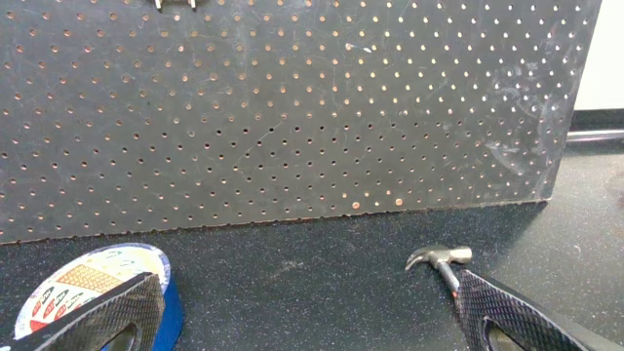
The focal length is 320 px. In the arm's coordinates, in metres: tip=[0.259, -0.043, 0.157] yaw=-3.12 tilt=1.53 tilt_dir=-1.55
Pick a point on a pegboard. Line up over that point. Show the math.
Pegboard: at (239, 111)
Going straight down, the gripper lands: below the image
Gap right in the image ~ -0.071 m
Gap up in the image ~ 0.226 m
Image right, in the arm's axes = (cos(yaw), sin(yaw)) = (cos(-3.12), sin(-3.12)) = (-1.000, -0.022)
Image up, in the arm's axes = (-sin(yaw), cos(yaw)) = (0.022, -1.000)
Move = gap right * image right + gap up * image up = -0.071 * (-1.000, -0.022) + 0.226 * (0.022, -1.000) = (0.076, -0.224) m
New position = tip + move = (0.259, -0.043) + (0.076, -0.224) = (0.335, -0.267) m
Distance to move = sqrt(0.076**2 + (-0.224)**2) = 0.237 m
Lined up before moving (within 0.02 m)? 0.237 >= 0.02, so no
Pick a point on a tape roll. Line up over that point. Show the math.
Tape roll: at (104, 267)
Going straight down, the gripper lands: below the image
Gap right in the image ~ -0.156 m
Gap up in the image ~ 0.101 m
Image right, in the arm's axes = (cos(yaw), sin(yaw)) = (cos(-3.12), sin(-3.12)) = (-1.000, -0.022)
Image up, in the arm's axes = (-sin(yaw), cos(yaw)) = (0.022, -1.000)
Move = gap right * image right + gap up * image up = -0.156 * (-1.000, -0.022) + 0.101 * (0.022, -1.000) = (0.158, -0.098) m
New position = tip + move = (0.259, -0.043) + (0.158, -0.098) = (0.417, -0.141) m
Distance to move = sqrt(0.158**2 + (-0.098)**2) = 0.186 m
Lined up before moving (within 0.02 m)? 0.186 >= 0.02, so no
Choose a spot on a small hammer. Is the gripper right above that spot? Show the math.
Small hammer: at (441, 254)
Going straight down, the gripper lands: below the image
Gap right in the image ~ 0.123 m
Gap up in the image ~ 0.152 m
Image right, in the arm's axes = (cos(yaw), sin(yaw)) = (cos(-3.12), sin(-3.12)) = (-1.000, -0.022)
Image up, in the arm's axes = (-sin(yaw), cos(yaw)) = (0.022, -1.000)
Move = gap right * image right + gap up * image up = 0.123 * (-1.000, -0.022) + 0.152 * (0.022, -1.000) = (-0.120, -0.155) m
New position = tip + move = (0.259, -0.043) + (-0.120, -0.155) = (0.139, -0.198) m
Distance to move = sqrt((-0.120)**2 + (-0.155)**2) = 0.196 m
Lined up (within 0.02 m)? 0.196 >= 0.02, so no
